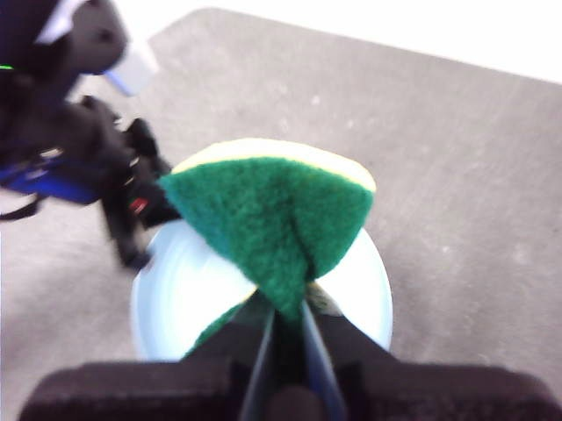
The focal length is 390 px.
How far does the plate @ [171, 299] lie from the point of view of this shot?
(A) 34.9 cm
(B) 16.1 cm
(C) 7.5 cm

(A) 34.9 cm

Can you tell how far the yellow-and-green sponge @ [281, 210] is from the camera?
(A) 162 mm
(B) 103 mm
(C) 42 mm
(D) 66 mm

(B) 103 mm

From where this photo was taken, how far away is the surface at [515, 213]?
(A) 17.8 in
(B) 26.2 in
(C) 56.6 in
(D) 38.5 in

(A) 17.8 in

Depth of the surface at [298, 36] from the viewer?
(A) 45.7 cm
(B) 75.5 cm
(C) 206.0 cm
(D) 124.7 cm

(B) 75.5 cm

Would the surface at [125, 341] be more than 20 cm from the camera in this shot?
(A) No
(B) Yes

(B) Yes

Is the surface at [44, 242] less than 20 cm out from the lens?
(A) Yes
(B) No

(B) No

